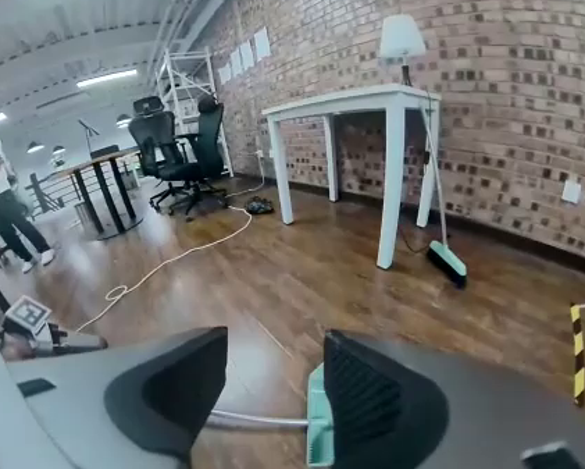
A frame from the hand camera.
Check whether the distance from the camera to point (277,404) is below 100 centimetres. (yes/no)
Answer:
yes
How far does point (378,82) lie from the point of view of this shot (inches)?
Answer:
~41 inches
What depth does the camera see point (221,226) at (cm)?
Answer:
~150 centimetres
